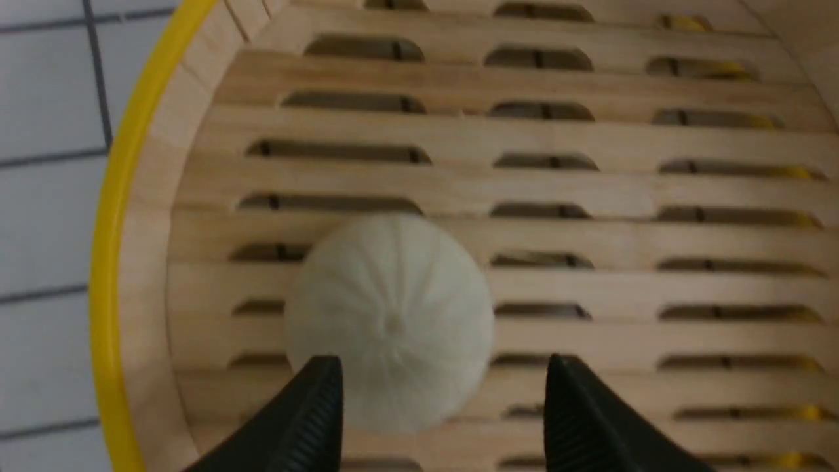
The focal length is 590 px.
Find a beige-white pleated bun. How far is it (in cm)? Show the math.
Location: (389, 325)
Edges: (317, 243), (465, 403)
Size in the image = √((465 − 317)² + (403 − 243)²) = 218 px
Actual size ≈ 5.4 cm
Depth = focal length × actual size ÷ size in the image = 590 × 5.4 ÷ 218 = 14.6 cm
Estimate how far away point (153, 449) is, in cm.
13.5
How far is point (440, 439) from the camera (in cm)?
17.0
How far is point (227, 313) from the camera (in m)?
0.168
